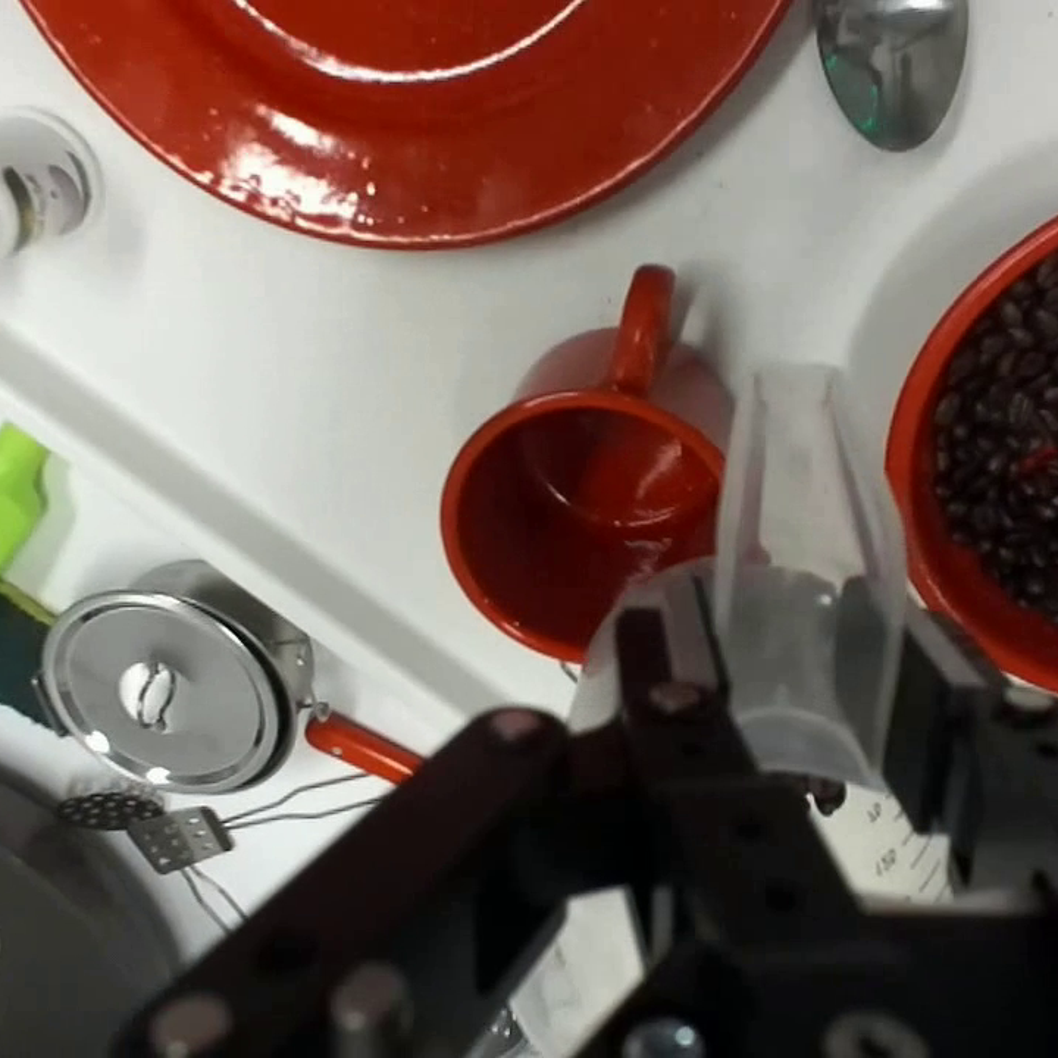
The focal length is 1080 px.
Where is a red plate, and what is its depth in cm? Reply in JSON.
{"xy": [404, 122], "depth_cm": 33.7}
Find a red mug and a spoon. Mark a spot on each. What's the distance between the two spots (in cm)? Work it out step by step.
Red mug: pixel (581, 494), depth: about 38.4 cm
Spoon: pixel (894, 41), depth: about 30.4 cm
Difference in the image plane: about 15.3 cm
Depth difference = 38.4 - 30.4 = 8.0 cm
Distance = sqrt(difference in the image plane^2 + depth difference^2) = sqrt(15.3^2 + 8.0^2) = 17.3 cm
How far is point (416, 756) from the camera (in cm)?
47.5
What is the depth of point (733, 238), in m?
0.352
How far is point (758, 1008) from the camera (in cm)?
7.5
